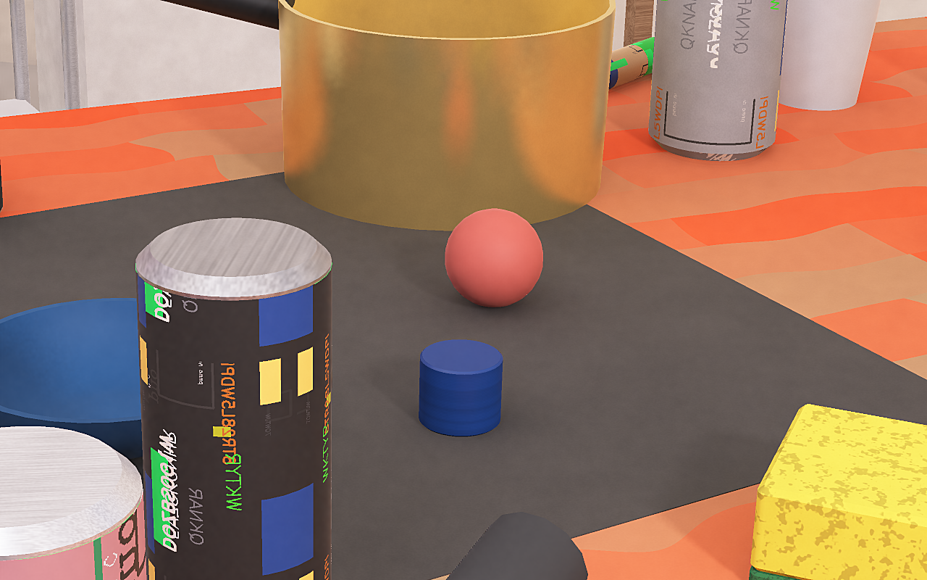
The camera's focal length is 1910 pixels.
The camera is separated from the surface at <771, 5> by 1003 mm.
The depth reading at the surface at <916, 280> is 877 mm.
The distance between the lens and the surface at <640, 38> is 3074 mm.
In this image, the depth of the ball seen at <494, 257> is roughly 806 mm.
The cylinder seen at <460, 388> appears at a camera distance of 705 mm.
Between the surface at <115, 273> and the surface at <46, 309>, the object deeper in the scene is the surface at <115, 273>.
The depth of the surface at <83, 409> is 717 mm.
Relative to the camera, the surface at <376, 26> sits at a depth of 1038 mm.
